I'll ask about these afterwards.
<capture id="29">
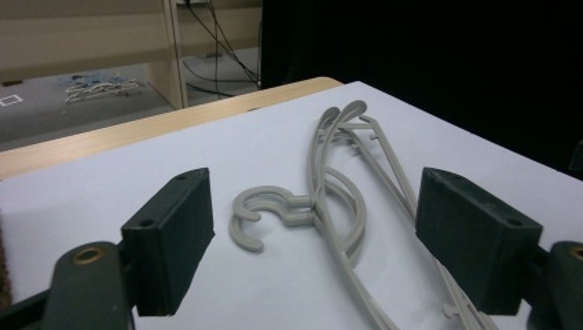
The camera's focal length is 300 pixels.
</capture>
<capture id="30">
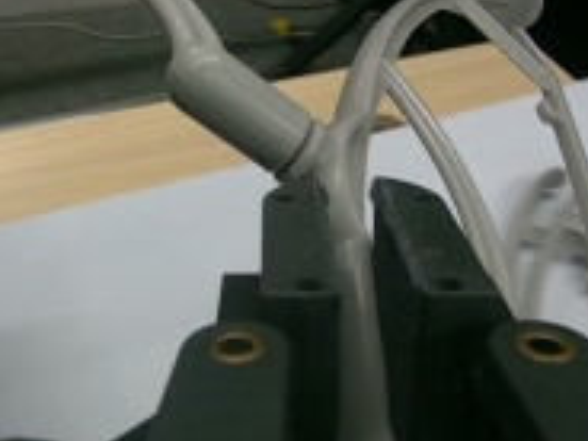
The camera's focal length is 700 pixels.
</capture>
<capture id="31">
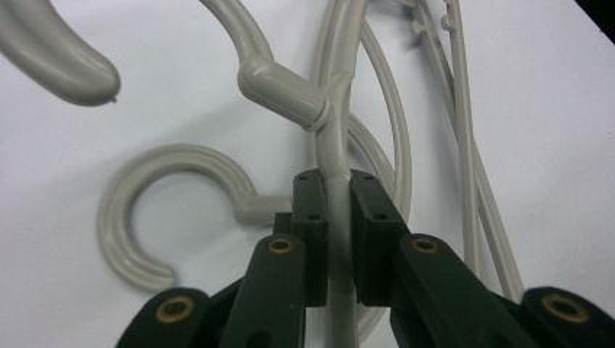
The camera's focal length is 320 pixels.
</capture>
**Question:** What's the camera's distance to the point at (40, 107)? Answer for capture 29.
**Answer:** 1750 mm.

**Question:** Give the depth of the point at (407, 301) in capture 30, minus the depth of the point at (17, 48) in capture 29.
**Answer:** -1171 mm.

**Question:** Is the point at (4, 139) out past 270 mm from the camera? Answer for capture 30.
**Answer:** Yep.

